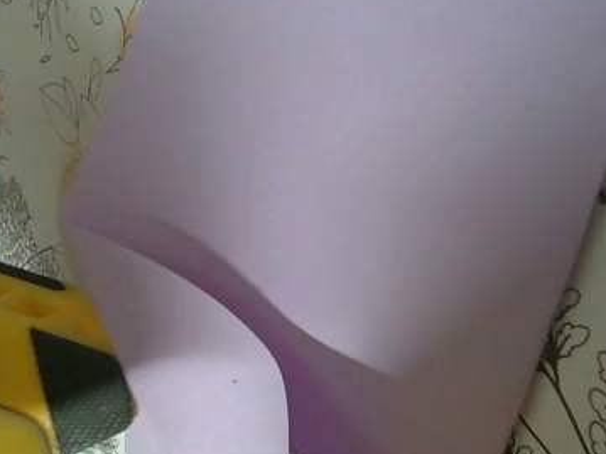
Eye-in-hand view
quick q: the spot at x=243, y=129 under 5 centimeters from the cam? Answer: nope
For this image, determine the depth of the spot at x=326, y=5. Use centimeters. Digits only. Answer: 9.4
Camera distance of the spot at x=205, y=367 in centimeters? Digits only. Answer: 12.3
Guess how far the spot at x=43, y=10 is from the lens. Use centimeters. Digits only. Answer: 17.3
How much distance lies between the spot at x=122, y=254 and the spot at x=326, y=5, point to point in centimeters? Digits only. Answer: 7.0
